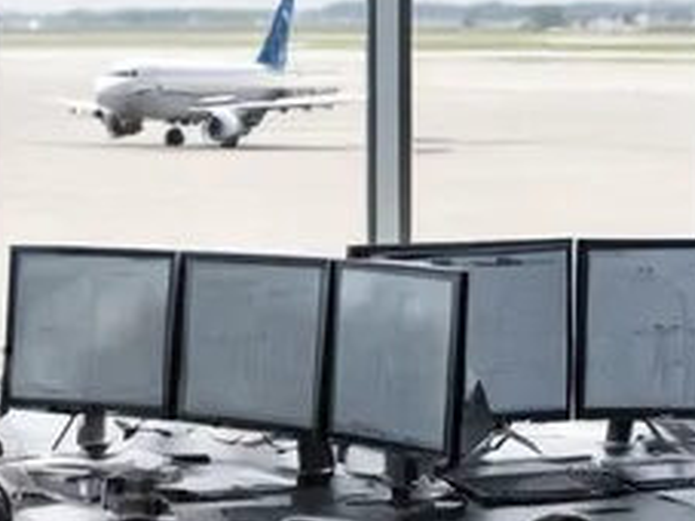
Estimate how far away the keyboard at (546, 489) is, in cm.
598.8
